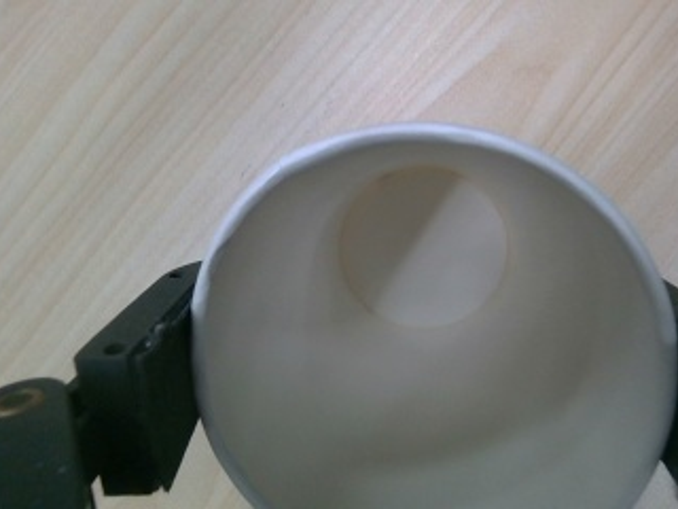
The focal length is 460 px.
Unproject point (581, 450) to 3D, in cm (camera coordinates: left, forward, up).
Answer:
(-4.2, 7.7, -3.4)

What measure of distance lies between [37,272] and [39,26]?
3.78 inches

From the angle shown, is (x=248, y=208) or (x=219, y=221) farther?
(x=219, y=221)

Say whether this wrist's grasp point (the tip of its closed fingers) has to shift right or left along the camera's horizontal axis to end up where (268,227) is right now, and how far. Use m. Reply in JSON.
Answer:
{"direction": "left", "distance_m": 0.027}

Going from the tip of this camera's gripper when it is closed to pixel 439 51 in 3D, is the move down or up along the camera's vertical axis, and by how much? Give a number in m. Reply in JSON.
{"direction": "up", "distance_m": 0.080}

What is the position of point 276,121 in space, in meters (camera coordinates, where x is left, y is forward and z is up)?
(0.023, 0.172, 0.049)

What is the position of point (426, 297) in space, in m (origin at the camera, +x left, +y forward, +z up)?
(-0.030, 0.154, -0.015)

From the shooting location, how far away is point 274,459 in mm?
85

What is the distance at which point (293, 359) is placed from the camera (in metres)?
0.104

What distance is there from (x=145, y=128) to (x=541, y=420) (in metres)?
0.166

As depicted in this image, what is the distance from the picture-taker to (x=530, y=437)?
0.278 feet

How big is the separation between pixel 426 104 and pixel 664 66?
0.268ft

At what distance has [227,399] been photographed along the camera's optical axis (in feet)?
0.272

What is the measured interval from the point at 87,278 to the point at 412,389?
136 mm

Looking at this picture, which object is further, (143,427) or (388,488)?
(388,488)

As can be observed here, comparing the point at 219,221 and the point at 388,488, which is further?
the point at 219,221

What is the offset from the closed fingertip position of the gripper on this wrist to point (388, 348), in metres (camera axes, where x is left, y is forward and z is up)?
(-0.001, 0.026, -0.021)

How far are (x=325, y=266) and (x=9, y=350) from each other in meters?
0.142

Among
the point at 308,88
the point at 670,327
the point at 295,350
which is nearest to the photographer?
the point at 670,327

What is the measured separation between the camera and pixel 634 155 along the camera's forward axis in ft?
0.506

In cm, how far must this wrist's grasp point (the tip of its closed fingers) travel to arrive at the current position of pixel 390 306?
4.7

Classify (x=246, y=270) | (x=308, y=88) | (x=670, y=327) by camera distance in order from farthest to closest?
(x=308, y=88), (x=246, y=270), (x=670, y=327)

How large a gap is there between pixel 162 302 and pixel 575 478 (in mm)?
76

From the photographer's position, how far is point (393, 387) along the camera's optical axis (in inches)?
4.74

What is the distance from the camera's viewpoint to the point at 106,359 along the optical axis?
63mm

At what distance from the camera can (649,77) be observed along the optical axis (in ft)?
0.502

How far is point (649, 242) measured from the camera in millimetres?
155
